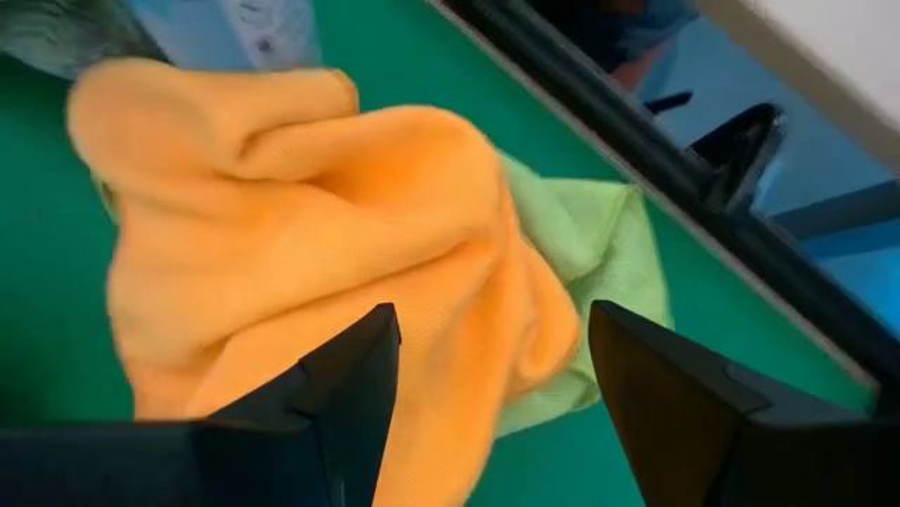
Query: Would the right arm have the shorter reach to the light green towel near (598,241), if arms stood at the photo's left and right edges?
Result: yes
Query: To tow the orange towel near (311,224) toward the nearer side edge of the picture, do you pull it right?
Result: no
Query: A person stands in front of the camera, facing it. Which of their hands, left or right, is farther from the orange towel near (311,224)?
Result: left
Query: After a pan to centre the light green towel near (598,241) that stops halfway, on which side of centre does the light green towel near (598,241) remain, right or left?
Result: right
